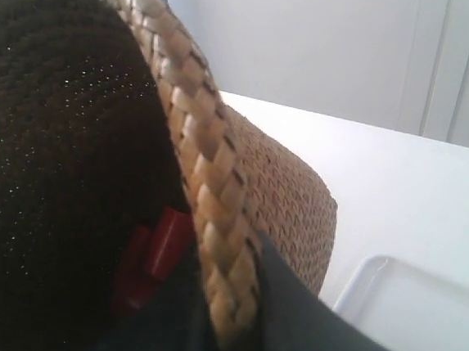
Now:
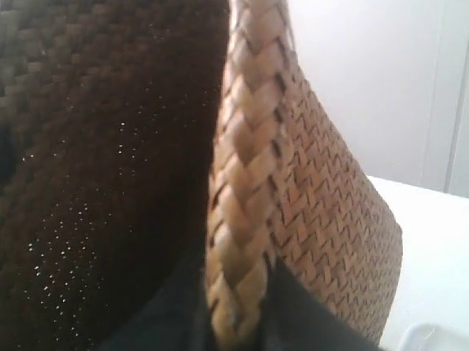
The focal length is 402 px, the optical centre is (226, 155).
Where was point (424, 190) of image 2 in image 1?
[385, 129]
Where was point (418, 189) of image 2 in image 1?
[380, 128]
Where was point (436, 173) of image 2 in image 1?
[400, 115]
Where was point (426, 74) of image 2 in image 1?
[396, 9]
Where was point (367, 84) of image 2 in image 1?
[336, 22]
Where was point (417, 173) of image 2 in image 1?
[382, 116]
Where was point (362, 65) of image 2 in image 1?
[331, 1]
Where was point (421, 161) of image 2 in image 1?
[386, 103]
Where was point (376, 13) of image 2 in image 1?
out of view
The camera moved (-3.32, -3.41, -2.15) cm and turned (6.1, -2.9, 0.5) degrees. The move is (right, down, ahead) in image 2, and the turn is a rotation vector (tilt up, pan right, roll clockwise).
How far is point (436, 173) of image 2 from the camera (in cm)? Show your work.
Same point in image 1: (400, 115)
Lens distortion: small
Without the rotation = (400, 115) rotated by (-6.1, 2.9, -0.5) degrees = (424, 156)
Disparity in y = 156 - 173 = -17 px
Pixels from centre = 156 - 155 = 1 px
Depth = (focal length * move down - pixels from centre * move ahead) / disparity = (402 * (-3.41) - 1 * (-2.15)) / (-17) = (-1370.82 - (-2.15)) / (-17) = -1368.67 / (-17) = 80.5 cm
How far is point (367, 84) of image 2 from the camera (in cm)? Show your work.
Same point in image 1: (336, 22)
Lens distortion: small
Without the rotation = (336, 22) rotated by (-6.1, 2.9, -0.5) degrees = (354, 65)
Disparity in y = 65 - 84 = -19 px
Pixels from centre = 65 - 155 = -90 px
Depth = (focal length * move down - pixels from centre * move ahead) / disparity = (402 * (-3.41) - (-90) * (-2.15)) / (-19) = (-1370.82 - 193.5) / (-19) = -1564.32 / (-19) = 82.3 cm
